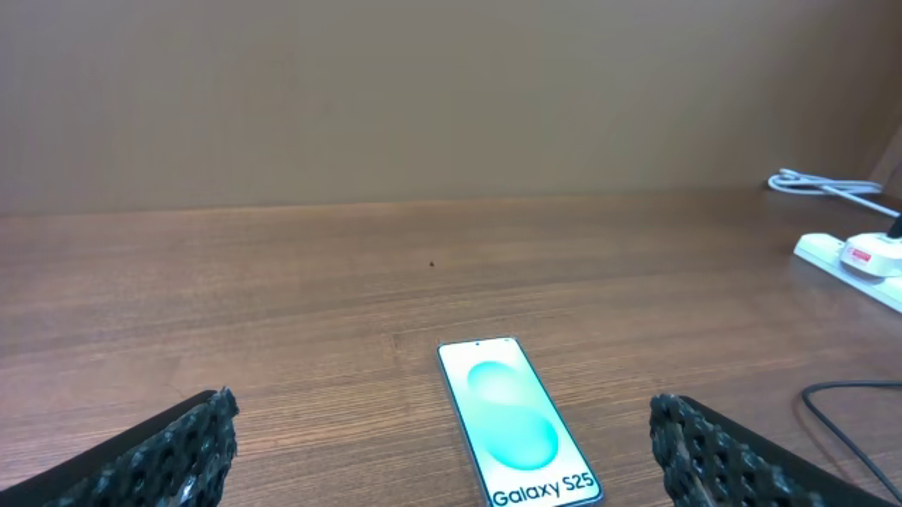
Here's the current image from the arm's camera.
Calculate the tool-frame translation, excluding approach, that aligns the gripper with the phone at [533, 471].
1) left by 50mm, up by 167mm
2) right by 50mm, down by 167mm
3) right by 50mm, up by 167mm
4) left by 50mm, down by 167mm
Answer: 2) right by 50mm, down by 167mm
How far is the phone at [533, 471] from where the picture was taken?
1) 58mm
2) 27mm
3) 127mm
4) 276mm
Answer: 4) 276mm
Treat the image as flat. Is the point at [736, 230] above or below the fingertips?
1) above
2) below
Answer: 1) above
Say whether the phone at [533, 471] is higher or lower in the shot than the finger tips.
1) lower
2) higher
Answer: 1) lower
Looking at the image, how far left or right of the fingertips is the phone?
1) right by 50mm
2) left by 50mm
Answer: 1) right by 50mm
